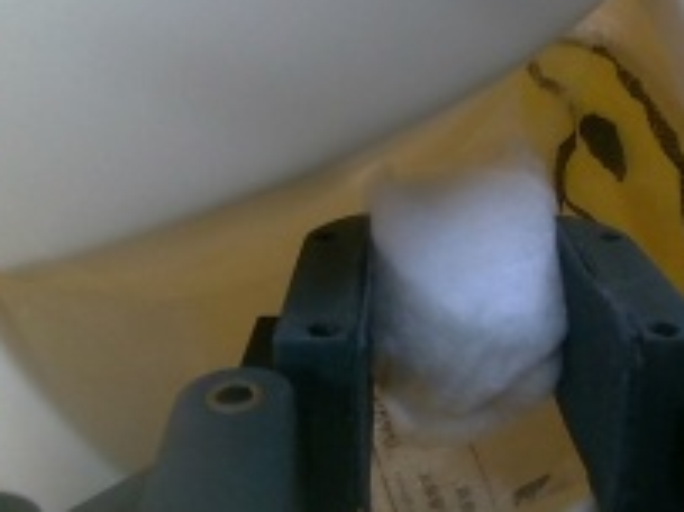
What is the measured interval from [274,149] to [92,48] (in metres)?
0.02

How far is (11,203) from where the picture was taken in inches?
3.04

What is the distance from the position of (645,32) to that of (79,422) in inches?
3.94

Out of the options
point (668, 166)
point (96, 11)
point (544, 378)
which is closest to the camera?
point (96, 11)

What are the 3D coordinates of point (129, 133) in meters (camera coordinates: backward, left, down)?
(-0.075, 0.021, -0.013)

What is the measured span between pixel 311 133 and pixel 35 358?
0.132ft

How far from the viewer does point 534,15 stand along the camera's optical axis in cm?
8.4

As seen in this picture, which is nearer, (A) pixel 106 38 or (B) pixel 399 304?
(A) pixel 106 38

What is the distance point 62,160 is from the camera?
0.248 feet

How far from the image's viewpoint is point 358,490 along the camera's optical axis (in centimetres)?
7.9

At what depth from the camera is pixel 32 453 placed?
71 mm

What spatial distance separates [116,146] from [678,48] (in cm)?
8.0

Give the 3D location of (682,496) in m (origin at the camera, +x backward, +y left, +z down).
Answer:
(-0.075, -0.036, 0.025)

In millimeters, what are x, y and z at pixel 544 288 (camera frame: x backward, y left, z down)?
(-90, -25, 4)

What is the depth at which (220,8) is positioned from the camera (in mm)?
71

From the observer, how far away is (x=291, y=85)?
0.254ft

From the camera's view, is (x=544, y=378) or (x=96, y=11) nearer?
(x=96, y=11)

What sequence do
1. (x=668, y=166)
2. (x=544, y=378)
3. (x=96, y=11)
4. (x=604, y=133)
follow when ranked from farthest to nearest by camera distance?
1. (x=604, y=133)
2. (x=668, y=166)
3. (x=544, y=378)
4. (x=96, y=11)

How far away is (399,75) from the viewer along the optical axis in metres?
0.08

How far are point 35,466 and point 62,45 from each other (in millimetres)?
39

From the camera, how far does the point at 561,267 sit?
92 mm
